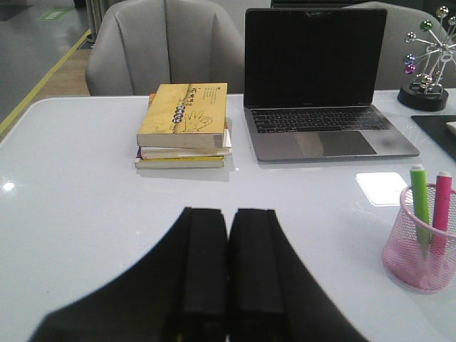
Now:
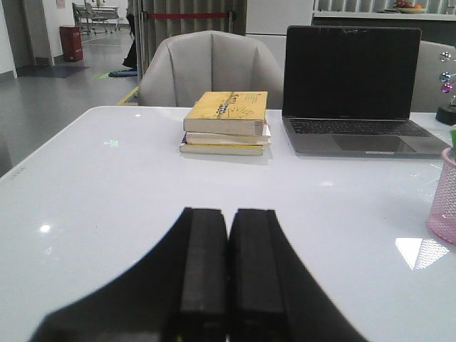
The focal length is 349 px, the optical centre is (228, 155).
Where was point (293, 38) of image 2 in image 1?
[253, 22]
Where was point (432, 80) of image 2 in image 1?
[396, 48]
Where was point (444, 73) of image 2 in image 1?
[408, 55]
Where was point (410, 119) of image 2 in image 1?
[373, 103]
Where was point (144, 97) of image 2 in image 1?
[94, 80]
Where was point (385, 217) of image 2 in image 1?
[344, 248]
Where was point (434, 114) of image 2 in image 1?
[396, 92]
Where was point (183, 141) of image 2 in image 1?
[138, 155]
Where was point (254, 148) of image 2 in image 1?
[214, 160]
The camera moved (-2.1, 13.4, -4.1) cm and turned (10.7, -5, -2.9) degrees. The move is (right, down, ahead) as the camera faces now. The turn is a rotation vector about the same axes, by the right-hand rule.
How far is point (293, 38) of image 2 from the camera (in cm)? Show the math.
Same point in image 1: (253, 22)
Lens distortion: small
With the camera's turn undone = (253, 22) rotated by (-10.7, 5, 2.9) degrees = (287, 94)
Shift in y = 94 - 38 = 56 px
Pixels from centre = 94 - 155 = -61 px
Depth = (focal length * move down - pixels from centre * move ahead) / shift = (349 * 13.4 - (-61) * (-4.1)) / 56 = (4676.6 - 250.1) / 56 = 4426.5 / 56 = 79.0 cm
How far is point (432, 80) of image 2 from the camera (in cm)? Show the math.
Same point in image 1: (396, 48)
Lens distortion: small
With the camera's turn undone = (396, 48) rotated by (-10.7, 5, 2.9) degrees = (432, 122)
Shift in y = 122 - 80 = 42 px
Pixels from centre = 122 - 155 = -33 px
Depth = (focal length * move down - pixels from centre * move ahead) / shift = (349 * 13.4 - (-33) * (-4.1)) / 42 = (4676.6 - 135.3) / 42 = 4541.3 / 42 = 108.1 cm
